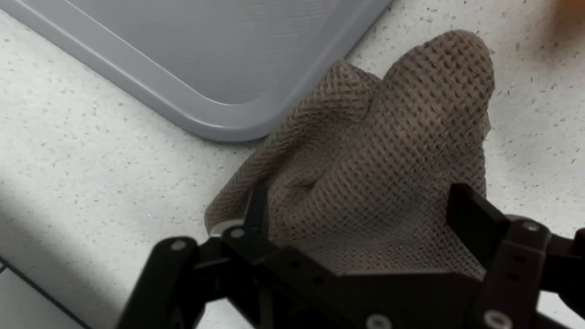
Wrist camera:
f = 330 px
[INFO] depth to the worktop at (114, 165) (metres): 0.250
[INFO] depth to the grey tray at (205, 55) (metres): 0.205
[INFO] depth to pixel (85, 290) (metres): 0.319
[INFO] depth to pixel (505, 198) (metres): 0.239
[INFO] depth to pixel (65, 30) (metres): 0.194
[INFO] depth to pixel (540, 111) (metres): 0.208
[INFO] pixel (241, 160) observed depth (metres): 0.241
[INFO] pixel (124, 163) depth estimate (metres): 0.248
